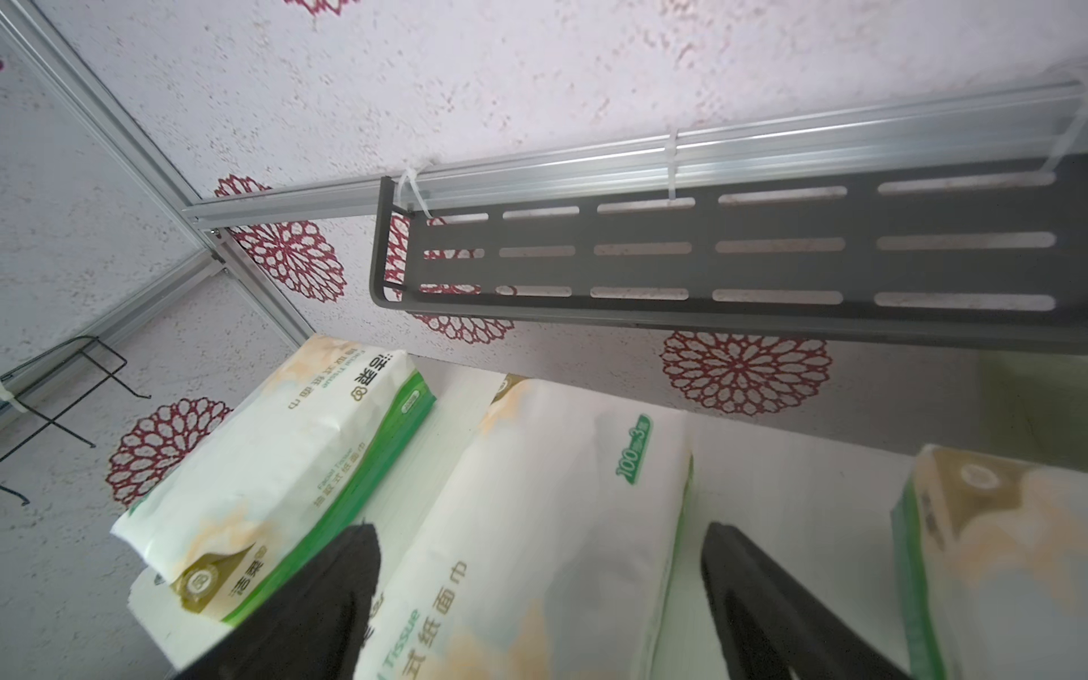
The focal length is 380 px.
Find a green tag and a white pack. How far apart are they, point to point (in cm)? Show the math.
Green tag: pixel (629, 463), depth ≈ 13.7 cm
White pack: pixel (530, 577), depth ≈ 11.9 cm
Offset across the image ≈ 4.5 cm
Depth offset = 13.7 - 11.9 = 1.8 cm
Straight-line distance = √(offset across the image² + depth offset²) = √(4.5² + 1.8²) = 4.8 cm
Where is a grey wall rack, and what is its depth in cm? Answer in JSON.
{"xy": [919, 256], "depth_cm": 22.4}
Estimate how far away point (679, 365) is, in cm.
47.1
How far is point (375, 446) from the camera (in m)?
0.220
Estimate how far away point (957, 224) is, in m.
0.218
